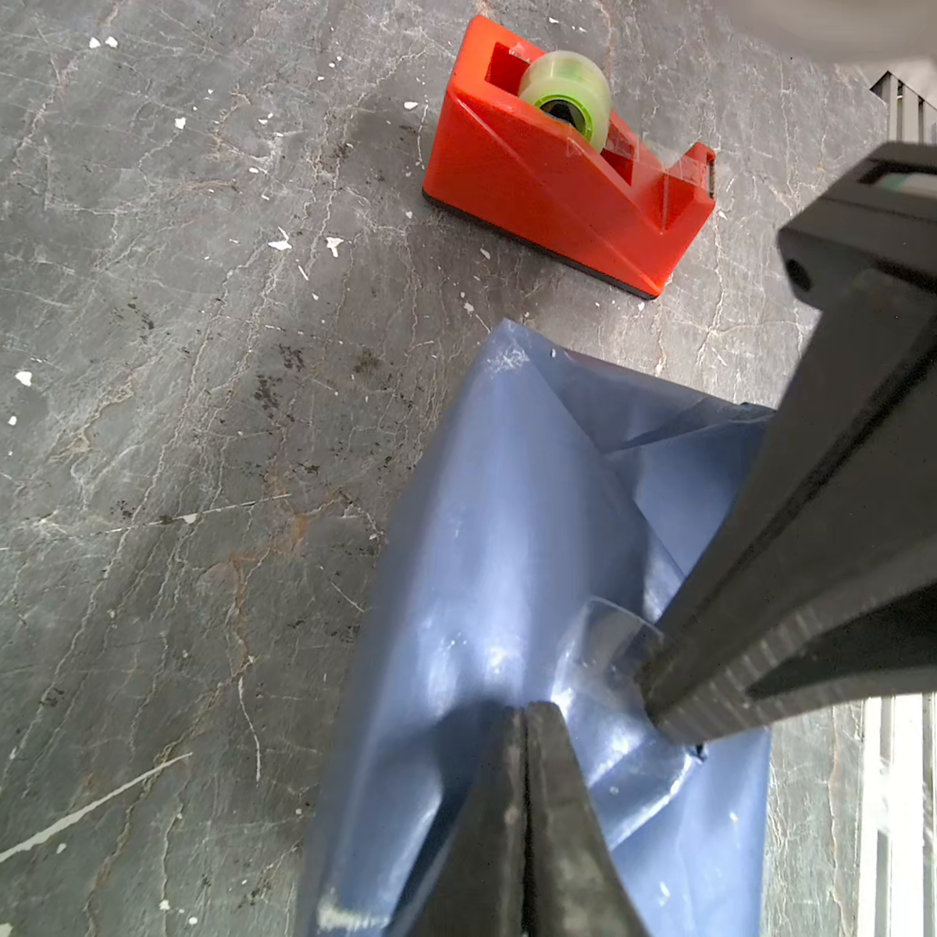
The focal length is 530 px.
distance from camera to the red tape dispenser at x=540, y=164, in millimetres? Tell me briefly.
The depth of the red tape dispenser at x=540, y=164 is 261 millimetres.
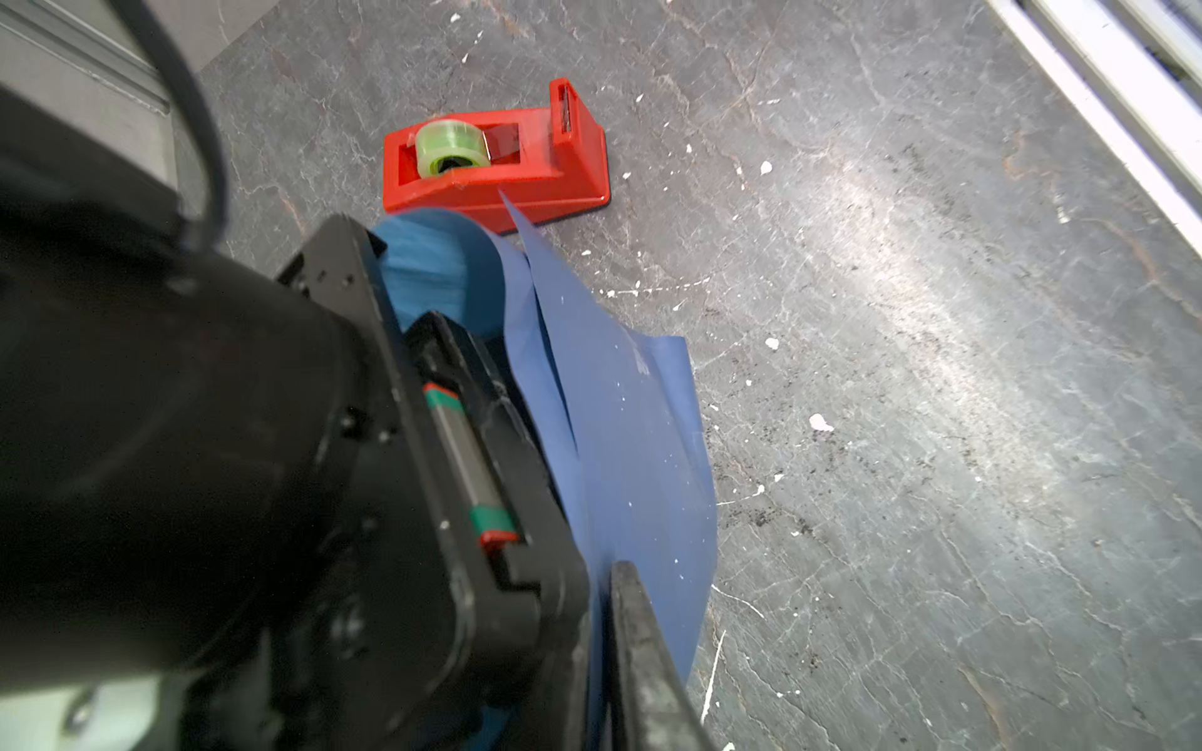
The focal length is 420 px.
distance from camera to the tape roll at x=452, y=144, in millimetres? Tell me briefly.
The depth of the tape roll at x=452, y=144 is 272 millimetres.
